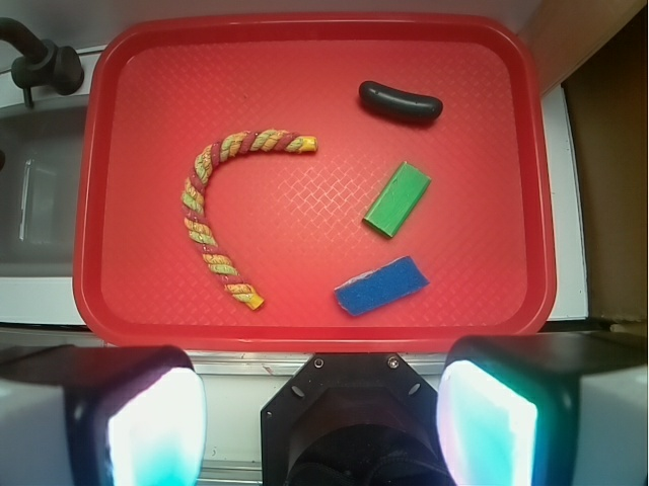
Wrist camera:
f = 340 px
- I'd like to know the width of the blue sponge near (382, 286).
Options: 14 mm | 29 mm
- 29 mm
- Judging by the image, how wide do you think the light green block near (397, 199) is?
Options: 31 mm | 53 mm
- 31 mm
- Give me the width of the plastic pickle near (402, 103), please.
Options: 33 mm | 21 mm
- 21 mm
